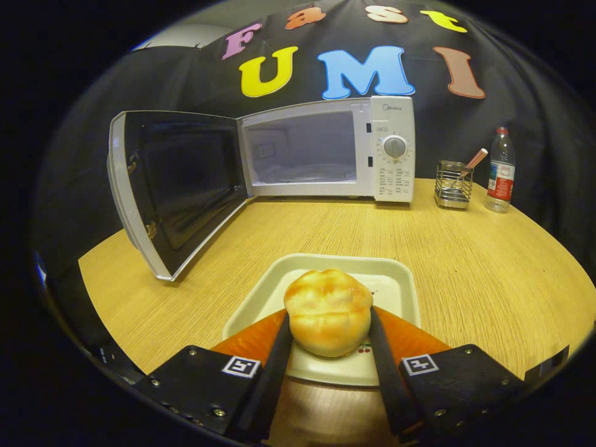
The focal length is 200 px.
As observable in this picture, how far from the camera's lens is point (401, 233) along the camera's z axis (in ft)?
0.932

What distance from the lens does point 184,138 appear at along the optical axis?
0.829 feet

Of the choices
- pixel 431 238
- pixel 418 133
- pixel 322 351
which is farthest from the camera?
pixel 418 133

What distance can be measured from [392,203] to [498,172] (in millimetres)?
284

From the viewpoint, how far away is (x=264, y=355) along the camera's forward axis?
0.267ft

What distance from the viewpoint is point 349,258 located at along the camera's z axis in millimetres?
213

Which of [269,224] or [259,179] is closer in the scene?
[269,224]

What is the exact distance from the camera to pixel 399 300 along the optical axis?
164 mm

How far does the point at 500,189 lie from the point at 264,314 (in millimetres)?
526

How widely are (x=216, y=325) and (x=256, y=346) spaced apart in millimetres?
108

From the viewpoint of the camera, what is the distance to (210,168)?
342 mm

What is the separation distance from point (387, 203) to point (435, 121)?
43.8cm

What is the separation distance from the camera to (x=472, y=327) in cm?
10.8

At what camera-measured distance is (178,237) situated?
0.850 feet

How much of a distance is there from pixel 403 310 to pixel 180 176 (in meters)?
0.344

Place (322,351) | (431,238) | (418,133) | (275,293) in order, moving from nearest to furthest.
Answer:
(322,351) → (275,293) → (431,238) → (418,133)

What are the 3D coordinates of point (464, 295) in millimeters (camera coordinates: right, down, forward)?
(171, 87, 146)

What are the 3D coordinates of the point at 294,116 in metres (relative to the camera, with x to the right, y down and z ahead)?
(-0.017, -0.262, 0.380)

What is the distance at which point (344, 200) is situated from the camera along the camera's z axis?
1.473ft

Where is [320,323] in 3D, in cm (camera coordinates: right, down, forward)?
(1.1, 6.9, 10.8)

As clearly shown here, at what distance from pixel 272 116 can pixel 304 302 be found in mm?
431

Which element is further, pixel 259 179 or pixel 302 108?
pixel 259 179
